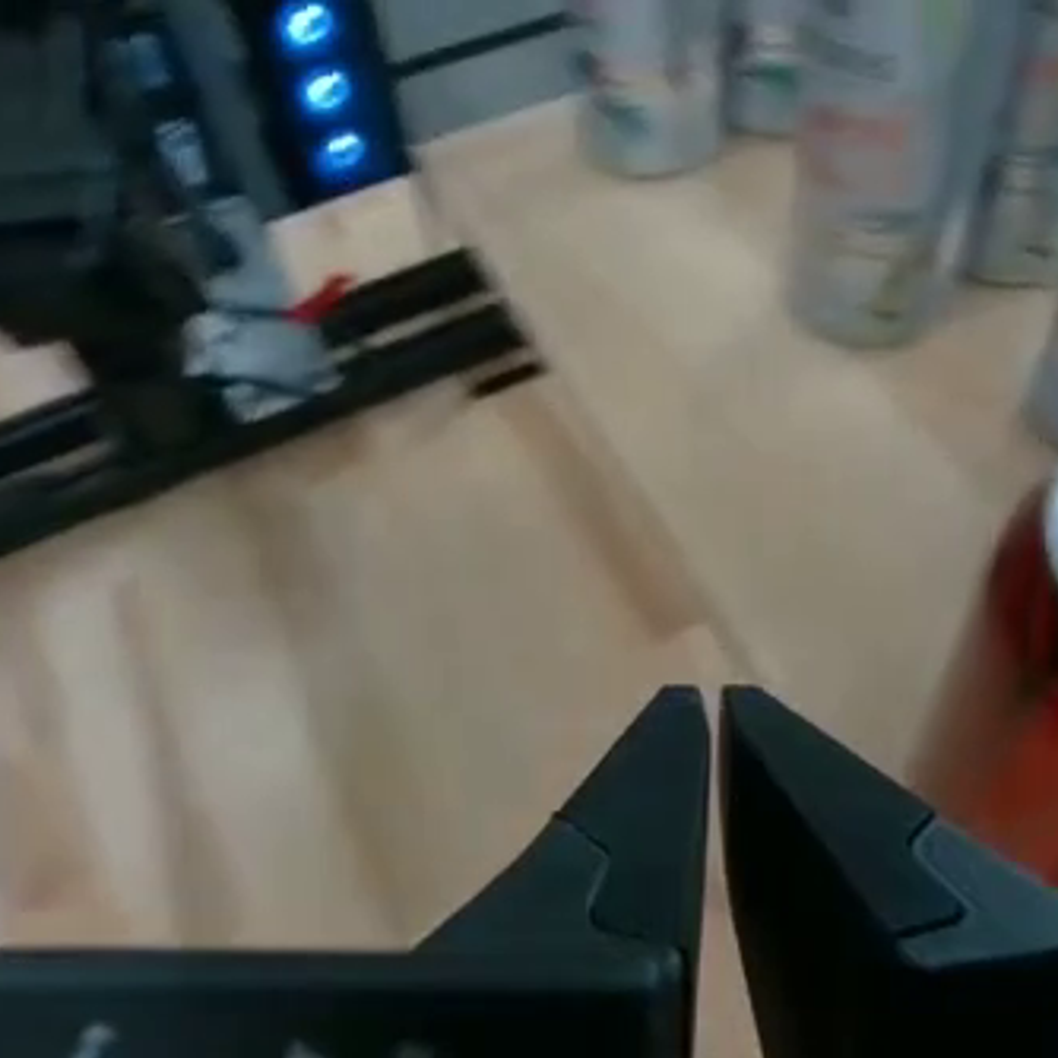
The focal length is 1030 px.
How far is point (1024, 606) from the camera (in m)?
0.150
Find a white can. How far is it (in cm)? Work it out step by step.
Position in the image: (647, 61)
Opposite edges: (584, 88), (720, 88)
Span in the image = 720 - 584 = 136 px
Physical span: about 5.2 cm
Depth = focal length * physical span / span in the image = 1030 * 5.2 / 136 = 39.4 cm
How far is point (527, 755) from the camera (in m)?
0.424
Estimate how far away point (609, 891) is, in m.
0.064
